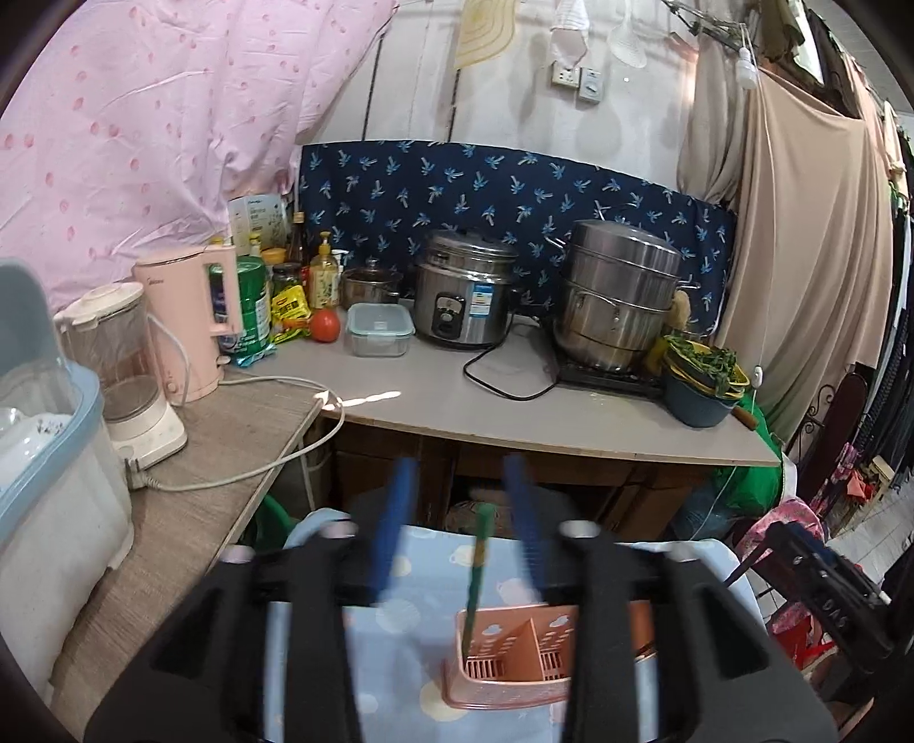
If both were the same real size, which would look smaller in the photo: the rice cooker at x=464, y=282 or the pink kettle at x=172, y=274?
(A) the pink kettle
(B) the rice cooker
B
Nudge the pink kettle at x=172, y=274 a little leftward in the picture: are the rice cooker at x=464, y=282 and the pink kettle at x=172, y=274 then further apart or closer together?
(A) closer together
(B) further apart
B
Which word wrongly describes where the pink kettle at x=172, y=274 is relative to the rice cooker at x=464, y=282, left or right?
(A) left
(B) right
B
